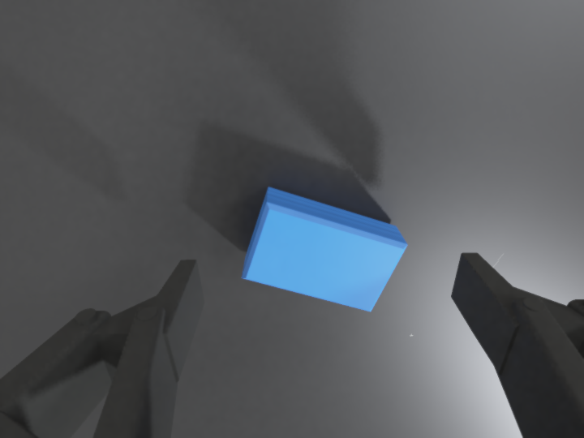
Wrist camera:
### Looking at the gripper, is the spot at (x=77, y=155) off to its left or its right?
left

### Would the gripper still be short of the spot at (x=77, y=155) after advancing 1.1 cm in the direction it points? Reply YES or NO.
YES

### Please find the distance between the block and the gripper's fingertips. Measure in cm.
It measures 0.9 cm.

